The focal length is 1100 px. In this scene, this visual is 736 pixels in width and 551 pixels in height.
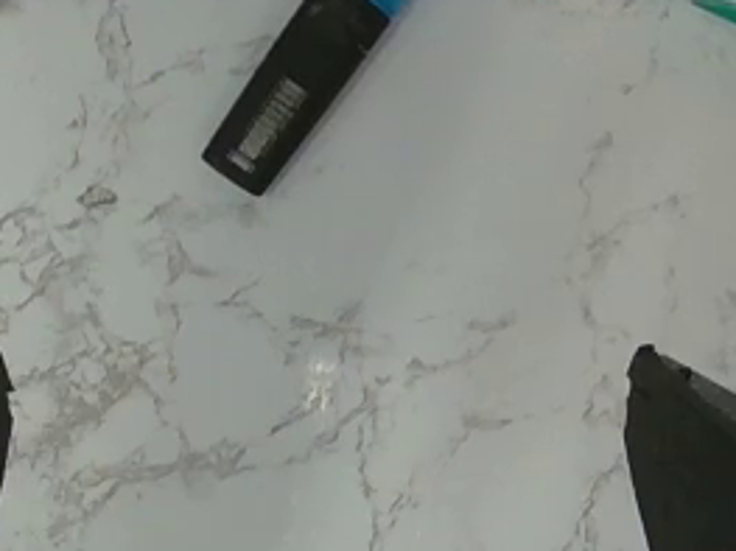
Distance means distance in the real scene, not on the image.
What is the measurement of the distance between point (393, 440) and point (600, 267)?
0.304 ft

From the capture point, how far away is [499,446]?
0.380 m

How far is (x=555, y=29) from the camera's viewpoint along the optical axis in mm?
372

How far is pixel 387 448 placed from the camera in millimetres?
377

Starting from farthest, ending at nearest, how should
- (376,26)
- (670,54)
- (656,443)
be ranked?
(670,54) → (376,26) → (656,443)

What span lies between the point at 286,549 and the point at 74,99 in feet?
0.552

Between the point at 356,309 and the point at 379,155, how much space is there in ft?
0.172

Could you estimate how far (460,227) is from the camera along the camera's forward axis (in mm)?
374

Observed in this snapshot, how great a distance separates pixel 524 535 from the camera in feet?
1.258

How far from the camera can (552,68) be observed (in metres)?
0.373

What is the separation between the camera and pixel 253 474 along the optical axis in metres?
0.373

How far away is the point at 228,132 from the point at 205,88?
0.021 meters

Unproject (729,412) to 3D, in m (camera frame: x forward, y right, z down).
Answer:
(0.120, 0.039, 0.015)

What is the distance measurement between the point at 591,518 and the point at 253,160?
17.0cm

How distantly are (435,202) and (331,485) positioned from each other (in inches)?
4.03

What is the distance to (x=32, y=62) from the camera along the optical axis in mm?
357

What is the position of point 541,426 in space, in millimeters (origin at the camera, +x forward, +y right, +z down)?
(381, 59, 52)

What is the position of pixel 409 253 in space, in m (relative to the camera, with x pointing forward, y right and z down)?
(0.373, 0.014, -0.008)

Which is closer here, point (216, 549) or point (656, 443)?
point (656, 443)

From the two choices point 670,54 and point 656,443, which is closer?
point 656,443

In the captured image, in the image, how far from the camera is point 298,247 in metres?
0.369

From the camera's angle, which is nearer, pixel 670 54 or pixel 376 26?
pixel 376 26

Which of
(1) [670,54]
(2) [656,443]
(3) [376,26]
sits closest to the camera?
(2) [656,443]
